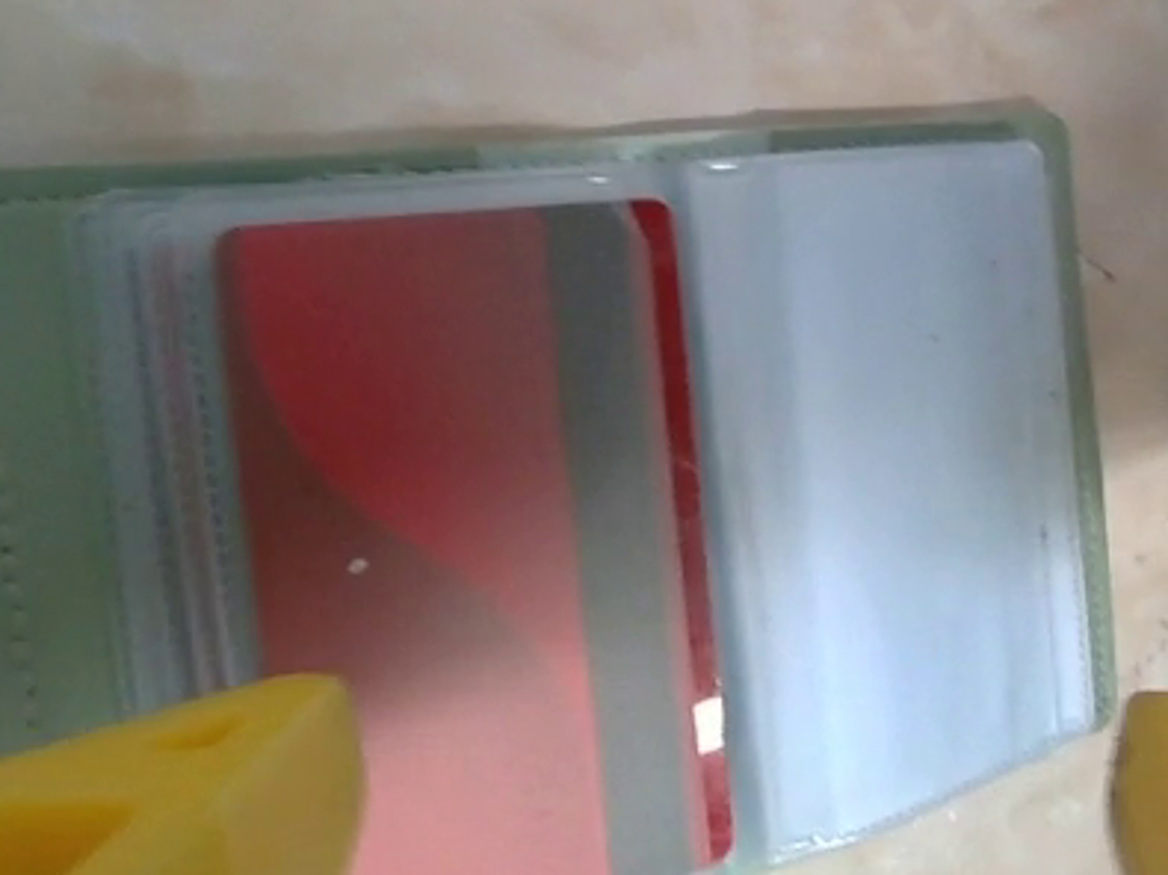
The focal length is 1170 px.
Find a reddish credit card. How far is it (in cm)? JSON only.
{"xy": [462, 412], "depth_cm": 13.5}
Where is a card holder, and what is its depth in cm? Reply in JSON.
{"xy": [856, 441], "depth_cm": 16.6}
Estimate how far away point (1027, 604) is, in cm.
18.4
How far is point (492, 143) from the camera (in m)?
0.14
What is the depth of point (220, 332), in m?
0.12
